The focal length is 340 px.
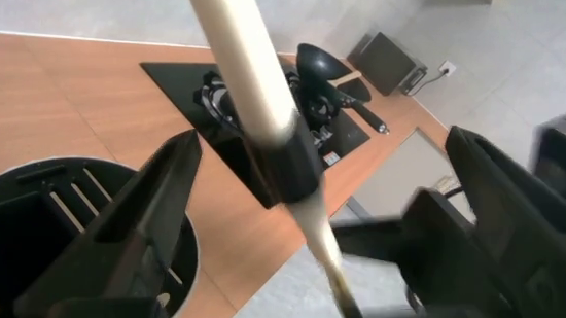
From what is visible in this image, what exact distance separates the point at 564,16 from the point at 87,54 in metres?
1.929

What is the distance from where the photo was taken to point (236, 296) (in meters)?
0.503

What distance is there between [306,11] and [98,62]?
744mm

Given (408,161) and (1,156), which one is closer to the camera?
(1,156)

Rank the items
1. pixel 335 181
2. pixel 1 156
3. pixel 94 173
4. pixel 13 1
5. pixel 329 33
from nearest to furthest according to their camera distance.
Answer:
pixel 94 173, pixel 1 156, pixel 13 1, pixel 335 181, pixel 329 33

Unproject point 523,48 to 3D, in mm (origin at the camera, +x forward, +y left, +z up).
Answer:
(1569, -1193, 547)

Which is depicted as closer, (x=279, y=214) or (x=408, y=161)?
(x=279, y=214)

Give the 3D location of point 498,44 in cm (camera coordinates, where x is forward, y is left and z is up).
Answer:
(162.4, -110.1, 58.4)

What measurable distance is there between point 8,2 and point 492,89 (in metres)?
1.913

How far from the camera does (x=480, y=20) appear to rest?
5.400 feet

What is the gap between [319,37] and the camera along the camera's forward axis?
54.93 inches

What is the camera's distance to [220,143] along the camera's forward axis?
0.736 m

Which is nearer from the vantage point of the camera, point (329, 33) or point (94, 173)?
point (94, 173)

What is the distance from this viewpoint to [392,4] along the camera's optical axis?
1.565 meters

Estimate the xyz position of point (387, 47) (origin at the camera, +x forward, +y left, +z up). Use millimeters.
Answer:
(1664, -532, 567)

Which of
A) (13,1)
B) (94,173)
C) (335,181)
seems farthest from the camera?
(335,181)

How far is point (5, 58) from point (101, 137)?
0.633 feet

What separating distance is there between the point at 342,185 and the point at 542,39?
1.420 meters

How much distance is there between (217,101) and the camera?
2.643ft

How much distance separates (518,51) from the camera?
5.198ft

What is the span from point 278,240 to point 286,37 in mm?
824

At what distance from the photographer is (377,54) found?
1695 millimetres

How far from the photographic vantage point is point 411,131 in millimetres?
1546
